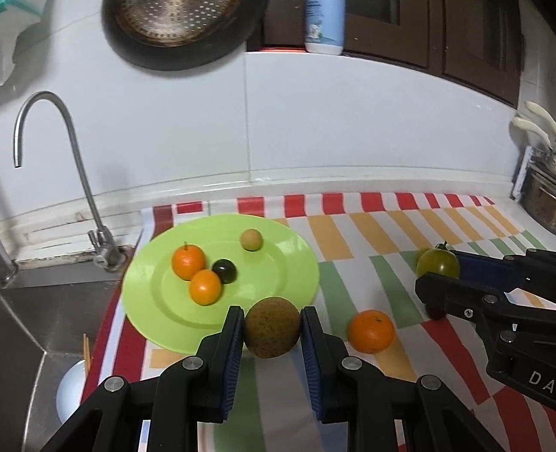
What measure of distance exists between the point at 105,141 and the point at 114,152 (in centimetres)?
2.3

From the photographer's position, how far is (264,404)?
17.2 centimetres

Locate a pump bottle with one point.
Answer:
(326, 10)

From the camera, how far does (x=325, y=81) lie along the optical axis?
13.71 inches

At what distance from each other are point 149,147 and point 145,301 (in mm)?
231

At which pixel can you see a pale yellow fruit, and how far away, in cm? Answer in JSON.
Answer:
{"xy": [251, 239], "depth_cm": 31.9}

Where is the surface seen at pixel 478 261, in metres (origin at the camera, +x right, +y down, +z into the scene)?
(0.123, 0.019, 0.127)

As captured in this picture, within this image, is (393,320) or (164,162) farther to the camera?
(164,162)

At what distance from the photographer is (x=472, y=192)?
0.491 meters

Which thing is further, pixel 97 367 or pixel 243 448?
pixel 97 367

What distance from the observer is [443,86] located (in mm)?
370

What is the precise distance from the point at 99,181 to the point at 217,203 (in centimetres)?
20.7

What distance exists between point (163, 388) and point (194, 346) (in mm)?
154

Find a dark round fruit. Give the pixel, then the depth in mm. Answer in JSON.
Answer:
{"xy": [224, 270], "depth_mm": 272}

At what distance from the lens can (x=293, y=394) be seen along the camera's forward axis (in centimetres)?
17.9

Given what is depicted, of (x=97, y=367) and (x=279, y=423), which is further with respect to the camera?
(x=97, y=367)

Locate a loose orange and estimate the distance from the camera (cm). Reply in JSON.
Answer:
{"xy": [372, 332], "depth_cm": 19.8}

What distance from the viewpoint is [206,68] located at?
30.9cm

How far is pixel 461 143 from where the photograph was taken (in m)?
0.443

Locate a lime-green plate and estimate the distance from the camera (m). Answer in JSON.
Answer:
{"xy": [286, 272], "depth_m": 0.290}

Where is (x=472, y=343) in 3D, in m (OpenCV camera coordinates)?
(0.208, 0.118, 0.202)

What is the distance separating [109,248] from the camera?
311 millimetres

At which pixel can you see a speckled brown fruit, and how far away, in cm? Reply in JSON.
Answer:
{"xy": [272, 326], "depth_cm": 10.3}
